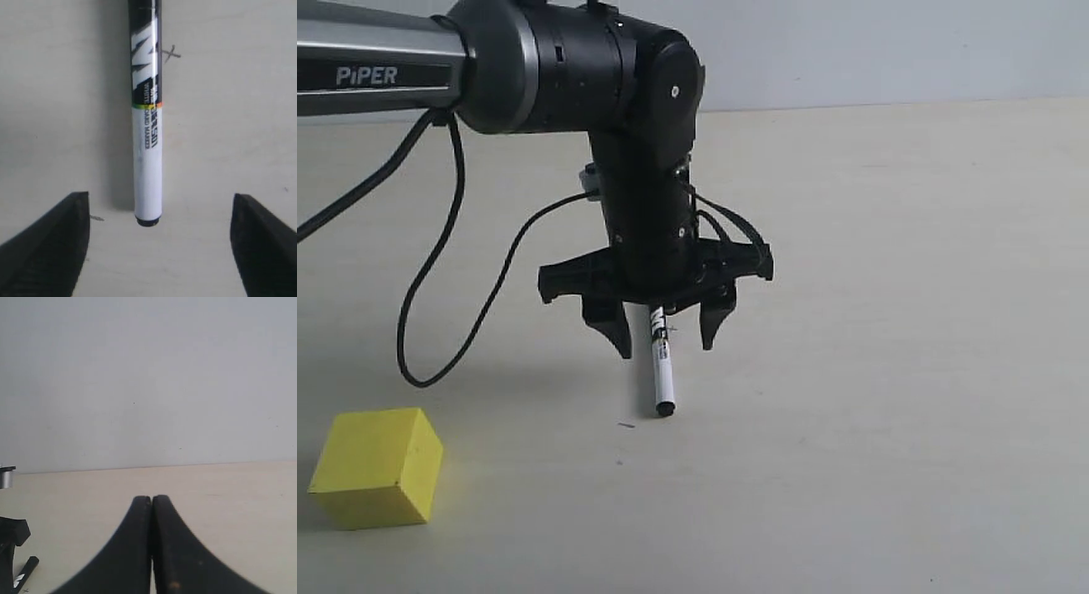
Of point 48,257 and point 12,148, the shallower in depth is point 48,257.
From the viewpoint of this photo, the marker seen at 148,124 is 14.6 centimeters away.
Between point 33,69 and point 216,221, the greater distance from the camera belongs to point 216,221.
Seen from the camera, point 198,220 lies further off than point 88,83 by about 3.4 centimeters.
